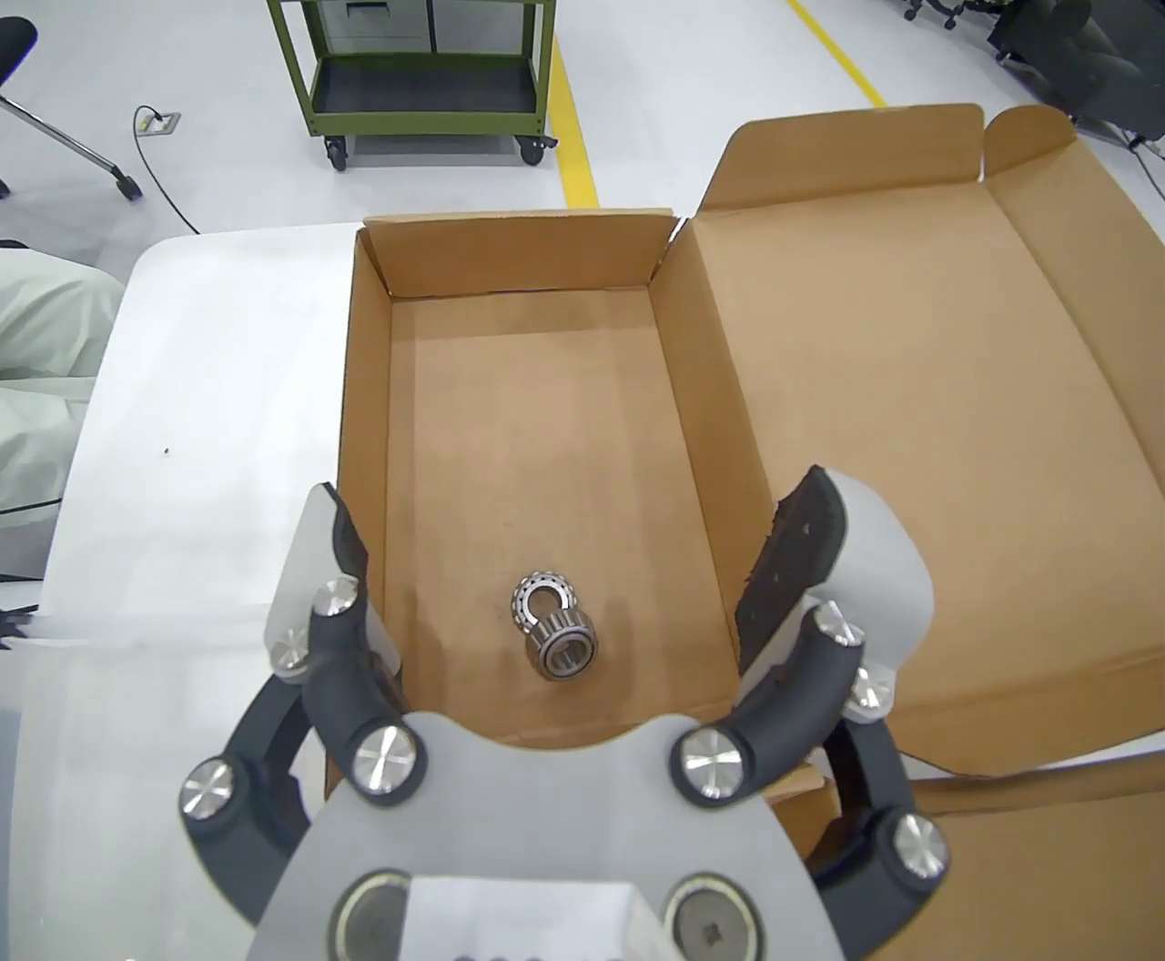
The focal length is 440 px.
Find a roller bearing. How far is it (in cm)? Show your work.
Position in the image: (563, 644)
Edges: (530, 660), (593, 629)
Span in the image = √((593 - 530)² + (660 - 629)²) = 70 px
Real span ≈ 3.6 cm
Depth = focal length · real span / span in the image = 440 · 3.6 / 70 = 22.6 cm
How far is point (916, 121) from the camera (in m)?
0.24
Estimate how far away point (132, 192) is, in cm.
108.6
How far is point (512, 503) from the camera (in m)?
0.27
